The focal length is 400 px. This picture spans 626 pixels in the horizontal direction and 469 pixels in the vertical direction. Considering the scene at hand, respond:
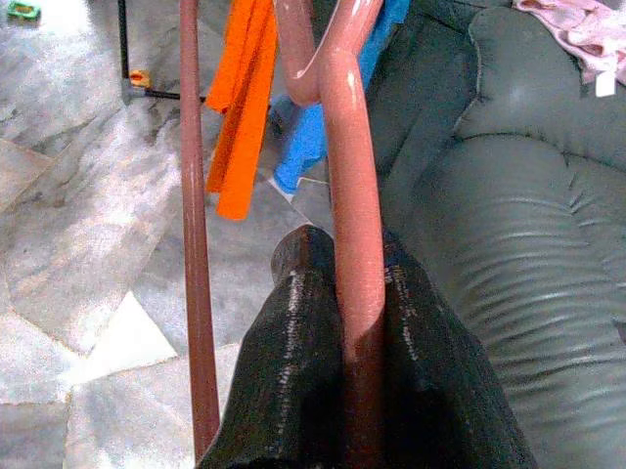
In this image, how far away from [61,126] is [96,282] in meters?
0.44

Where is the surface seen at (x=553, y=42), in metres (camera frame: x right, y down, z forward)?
(0.423, -0.337, 0.697)

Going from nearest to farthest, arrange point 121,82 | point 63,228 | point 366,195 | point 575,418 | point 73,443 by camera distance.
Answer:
point 366,195 → point 575,418 → point 73,443 → point 63,228 → point 121,82

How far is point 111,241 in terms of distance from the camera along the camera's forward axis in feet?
2.73

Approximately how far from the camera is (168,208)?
0.91m

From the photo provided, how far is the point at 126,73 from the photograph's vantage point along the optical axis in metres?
1.05

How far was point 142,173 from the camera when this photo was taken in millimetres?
948

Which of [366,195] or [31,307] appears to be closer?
[366,195]

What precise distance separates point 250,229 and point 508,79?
61.9 cm

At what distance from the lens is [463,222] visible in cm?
69.1

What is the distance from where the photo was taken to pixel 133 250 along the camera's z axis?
0.83 metres

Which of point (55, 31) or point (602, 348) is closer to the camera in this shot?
point (602, 348)

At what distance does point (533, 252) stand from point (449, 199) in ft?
0.58

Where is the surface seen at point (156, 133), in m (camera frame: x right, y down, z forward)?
(-0.418, -0.259, 1.036)

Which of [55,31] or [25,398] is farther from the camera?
[55,31]

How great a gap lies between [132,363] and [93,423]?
108 millimetres

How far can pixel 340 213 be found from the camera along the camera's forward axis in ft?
0.23

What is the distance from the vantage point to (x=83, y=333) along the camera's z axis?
72.7 cm

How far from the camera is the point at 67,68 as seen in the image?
1.07 m

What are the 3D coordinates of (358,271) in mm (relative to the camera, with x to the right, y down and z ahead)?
(7, 7, 66)

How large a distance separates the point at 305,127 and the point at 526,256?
1.348 feet

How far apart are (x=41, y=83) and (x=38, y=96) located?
0.05 m

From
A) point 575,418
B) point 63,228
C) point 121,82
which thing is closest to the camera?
point 575,418
